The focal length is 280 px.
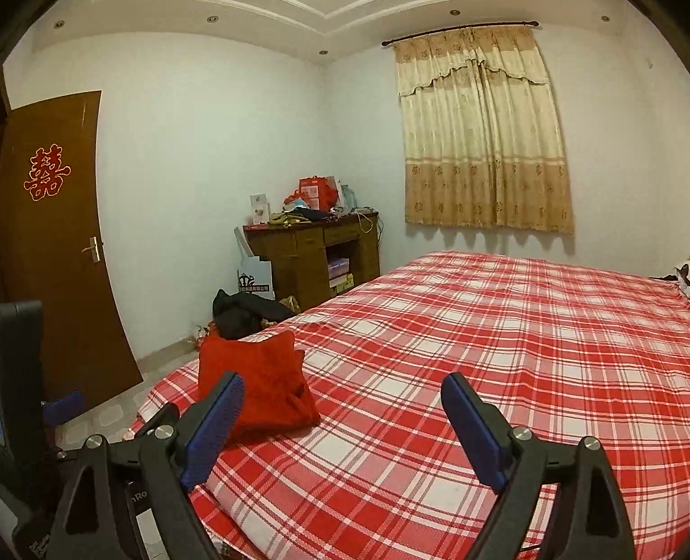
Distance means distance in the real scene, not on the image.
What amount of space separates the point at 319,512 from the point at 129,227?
192.2 cm

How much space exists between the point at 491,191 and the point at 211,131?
7.290 ft

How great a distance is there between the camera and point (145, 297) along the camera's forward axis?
5.050ft

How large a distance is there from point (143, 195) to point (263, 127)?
1196 mm

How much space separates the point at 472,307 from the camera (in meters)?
0.711

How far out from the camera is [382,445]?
0.309m

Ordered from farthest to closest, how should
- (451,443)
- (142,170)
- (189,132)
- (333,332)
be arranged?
(189,132)
(142,170)
(333,332)
(451,443)

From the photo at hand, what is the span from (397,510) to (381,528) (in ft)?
0.094

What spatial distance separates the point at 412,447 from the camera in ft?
0.978

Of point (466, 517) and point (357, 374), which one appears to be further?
point (357, 374)

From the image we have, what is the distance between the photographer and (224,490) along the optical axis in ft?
0.794

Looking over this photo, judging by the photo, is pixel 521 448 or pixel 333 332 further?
pixel 333 332

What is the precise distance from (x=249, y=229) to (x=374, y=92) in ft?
6.000

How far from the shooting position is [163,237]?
1610mm

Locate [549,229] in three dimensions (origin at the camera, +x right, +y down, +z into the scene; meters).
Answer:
(1.563, -0.418, 1.674)

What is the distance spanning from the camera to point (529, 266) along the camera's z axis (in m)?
1.081

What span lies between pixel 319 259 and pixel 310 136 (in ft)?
4.516

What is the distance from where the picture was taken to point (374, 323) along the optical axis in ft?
2.187

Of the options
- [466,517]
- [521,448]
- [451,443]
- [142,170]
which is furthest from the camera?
[142,170]

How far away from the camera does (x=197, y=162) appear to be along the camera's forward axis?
1713mm

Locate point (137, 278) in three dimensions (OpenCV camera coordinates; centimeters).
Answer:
(-139.2, -3.4, 148.4)

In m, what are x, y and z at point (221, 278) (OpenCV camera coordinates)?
(-0.958, -0.020, 2.015)

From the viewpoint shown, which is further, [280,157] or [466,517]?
[280,157]
